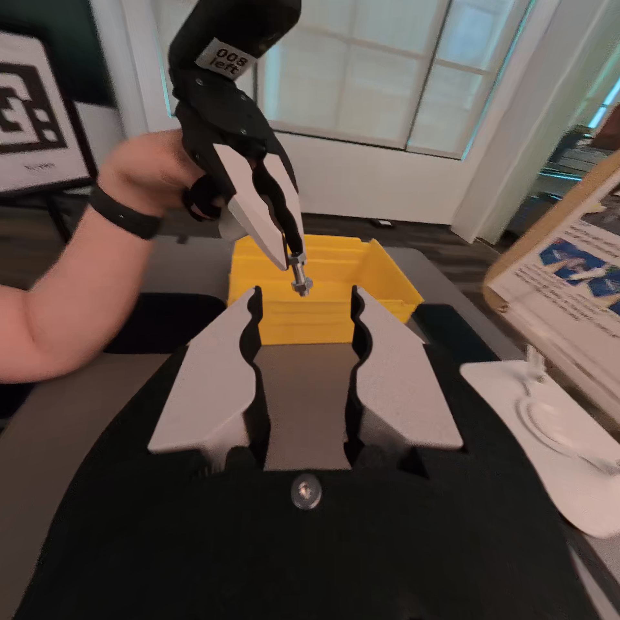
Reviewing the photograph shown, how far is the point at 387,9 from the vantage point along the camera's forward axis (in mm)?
2070

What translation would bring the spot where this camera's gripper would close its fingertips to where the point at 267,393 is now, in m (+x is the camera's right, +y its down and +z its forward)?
(-0.056, 0.127, 0.200)

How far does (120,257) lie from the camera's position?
0.917 ft

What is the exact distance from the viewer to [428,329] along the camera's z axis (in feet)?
1.67

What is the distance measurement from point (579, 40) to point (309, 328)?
11.228 ft

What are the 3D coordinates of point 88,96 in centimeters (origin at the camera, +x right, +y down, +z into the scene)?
(-82.9, -80.0, 97.5)

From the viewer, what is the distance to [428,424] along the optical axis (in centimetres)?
6.6

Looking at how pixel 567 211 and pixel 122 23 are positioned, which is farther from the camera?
pixel 122 23

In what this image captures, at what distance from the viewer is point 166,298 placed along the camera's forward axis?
1.458 feet

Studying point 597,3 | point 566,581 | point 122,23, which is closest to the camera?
point 566,581

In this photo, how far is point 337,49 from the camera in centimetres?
216.6

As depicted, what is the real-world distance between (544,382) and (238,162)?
1.795 feet

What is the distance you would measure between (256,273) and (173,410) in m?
0.48

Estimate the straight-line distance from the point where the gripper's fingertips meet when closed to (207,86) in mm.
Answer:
180

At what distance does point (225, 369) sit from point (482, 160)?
380.3 centimetres

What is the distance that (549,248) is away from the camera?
1.070 feet

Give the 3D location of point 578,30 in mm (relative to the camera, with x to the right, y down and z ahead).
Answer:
(2111, -2195, 2043)

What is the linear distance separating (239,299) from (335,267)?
467mm

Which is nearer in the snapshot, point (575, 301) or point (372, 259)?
point (575, 301)

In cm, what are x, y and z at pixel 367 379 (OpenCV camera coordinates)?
(1.8, 2.1, 7.9)

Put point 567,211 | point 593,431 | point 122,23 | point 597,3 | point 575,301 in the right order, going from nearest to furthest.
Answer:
1. point 575,301
2. point 567,211
3. point 593,431
4. point 122,23
5. point 597,3

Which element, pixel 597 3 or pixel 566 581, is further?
pixel 597 3

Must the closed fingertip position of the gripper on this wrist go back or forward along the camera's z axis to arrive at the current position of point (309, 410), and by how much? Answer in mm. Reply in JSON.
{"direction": "forward", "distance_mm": 190}

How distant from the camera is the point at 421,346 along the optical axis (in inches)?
3.60

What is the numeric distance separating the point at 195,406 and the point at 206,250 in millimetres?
610

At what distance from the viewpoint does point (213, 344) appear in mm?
92

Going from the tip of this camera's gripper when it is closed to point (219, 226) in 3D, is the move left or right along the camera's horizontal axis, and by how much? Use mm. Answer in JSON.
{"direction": "left", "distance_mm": 79}
